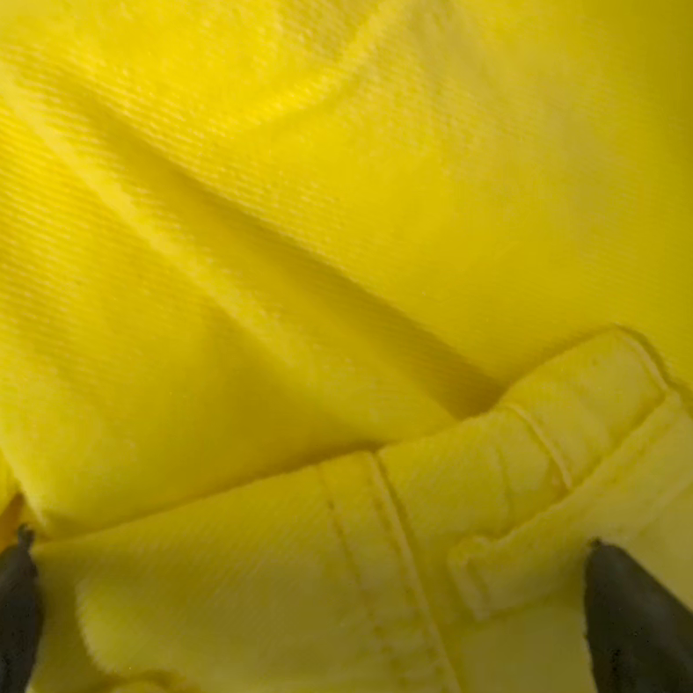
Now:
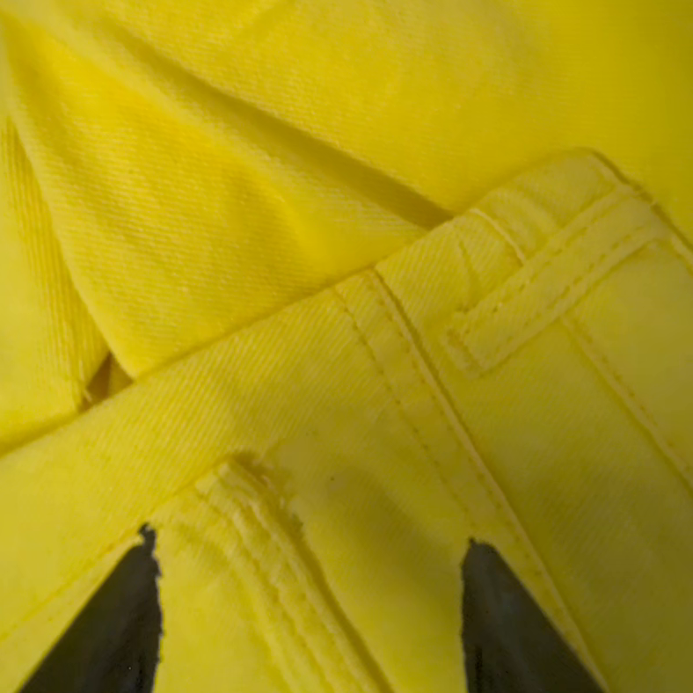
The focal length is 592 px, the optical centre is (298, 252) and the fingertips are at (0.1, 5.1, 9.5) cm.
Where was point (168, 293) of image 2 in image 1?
[108, 447]
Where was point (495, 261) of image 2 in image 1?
[536, 481]
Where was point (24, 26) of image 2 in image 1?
out of view
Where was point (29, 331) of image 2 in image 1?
out of view
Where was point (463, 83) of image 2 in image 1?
[519, 225]
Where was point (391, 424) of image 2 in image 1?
[368, 664]
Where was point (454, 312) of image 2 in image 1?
[475, 536]
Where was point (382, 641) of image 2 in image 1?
out of view
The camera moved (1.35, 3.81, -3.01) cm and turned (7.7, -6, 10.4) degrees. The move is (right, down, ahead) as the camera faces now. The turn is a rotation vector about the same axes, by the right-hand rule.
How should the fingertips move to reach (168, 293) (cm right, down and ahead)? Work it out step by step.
Match in image 1: (108, 447)
Lens distortion: small
With the camera's turn undone = (108, 447) rotated by (-7.7, 6, -10.4) degrees = (212, 561)
Parallax in y = 561 − 293 = 268 px
Pixels from centre = 561 − 252 = 309 px
Depth = (focal length × move down − pixels from centre × move ahead) ÷ parallax = (592 × 3.81 − 309 × (-3.01)) ÷ 268 = (2255.52 − (-930.09)) ÷ 268 = 3185.61 ÷ 268 = 11.9 cm
Right of the camera = (x − centre x) × depth ÷ focal length = (168 − 298) × 11.9 ÷ 592 = -2.6 cm
Down from the camera = (y − centre y) × depth ÷ focal length = (293 − 252) × 11.9 ÷ 592 = 0.8 cm
From the fingertips = (right, down, depth) − fingertips = (-2.6, 0.8, 11.9) − (0.1, 5.1, 9.5) = (-2.7, -4.3, 2.4) cm
If I closed now, would that point be between the fingertips? no
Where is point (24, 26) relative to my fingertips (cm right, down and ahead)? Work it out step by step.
Match in image 1: out of view, so can't triangulate
Depth ≈ 13.3 cm
Right of the camera ≈ -6.2 cm
Down from the camera ≈ -4.7 cm
From the fingertips = (right, down, depth) − fingertips = (-6.2, -4.7, 13.3) − (0.1, 5.1, 9.5) = (-6.3, -9.8, 3.8) cm
If I closed now, would that point be between the fingertips? no
